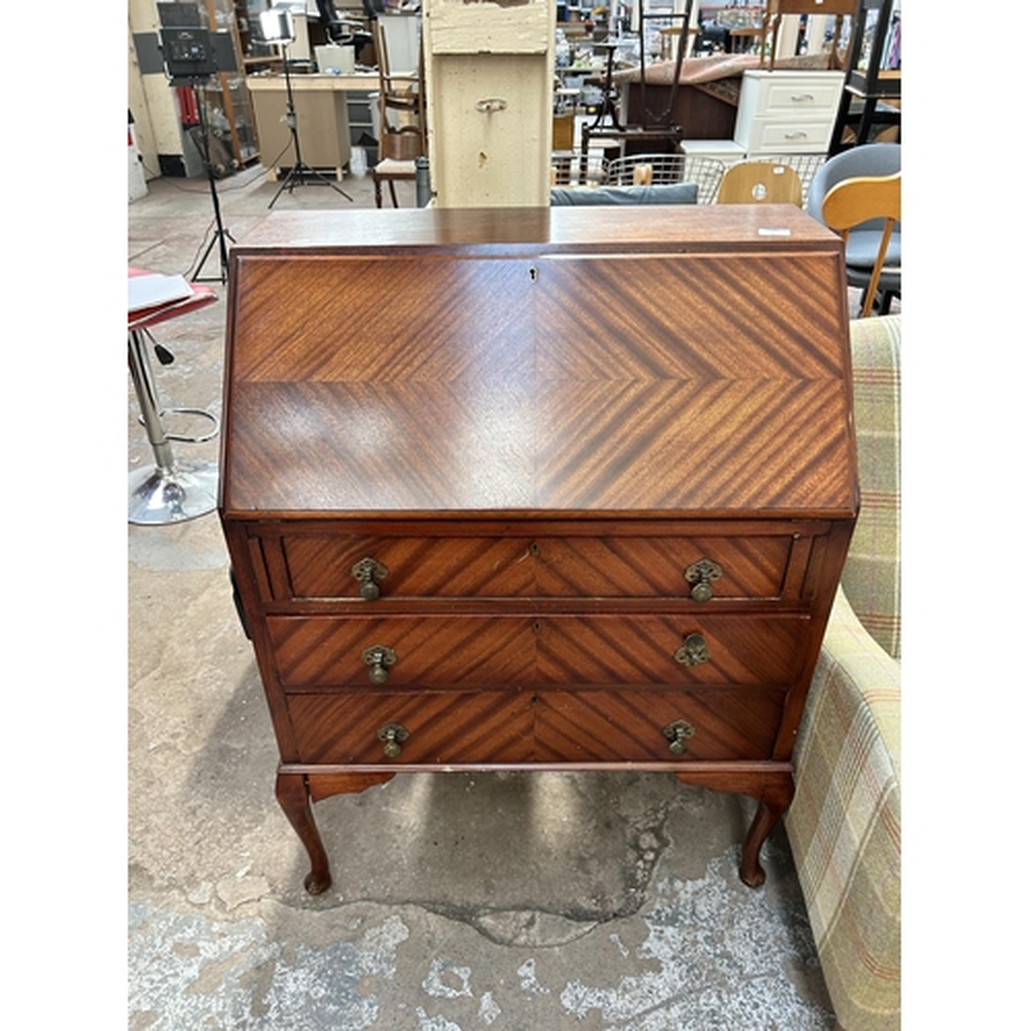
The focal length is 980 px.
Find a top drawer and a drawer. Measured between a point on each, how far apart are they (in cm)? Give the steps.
Top drawer: at (537, 566), depth ≈ 122.1 cm
Drawer: at (537, 652), depth ≈ 130.5 cm
Offset across the image ≈ 12.0 cm
Depth offset = 130.5 - 122.1 = 8.4 cm
Straight-line distance = √(offset across the image² + depth offset²) = √(12.0² + 8.4²) = 14.6 cm
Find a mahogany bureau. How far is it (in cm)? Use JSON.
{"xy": [541, 495], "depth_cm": 116.4}
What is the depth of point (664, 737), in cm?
138.8
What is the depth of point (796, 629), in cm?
126.6
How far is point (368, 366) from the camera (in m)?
1.198
